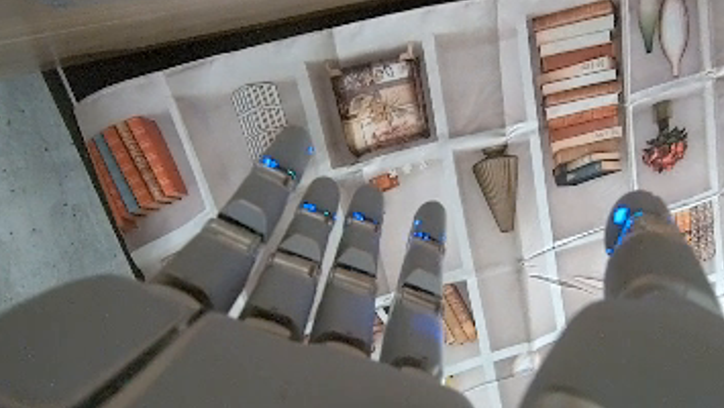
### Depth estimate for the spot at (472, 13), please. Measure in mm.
661 millimetres

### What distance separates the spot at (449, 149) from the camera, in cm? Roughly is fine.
71 centimetres

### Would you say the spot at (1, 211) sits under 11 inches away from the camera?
nope

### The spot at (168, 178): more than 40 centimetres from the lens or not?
yep

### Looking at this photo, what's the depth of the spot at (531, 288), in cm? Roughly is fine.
75 centimetres

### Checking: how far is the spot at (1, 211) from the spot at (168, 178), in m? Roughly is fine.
0.22 metres

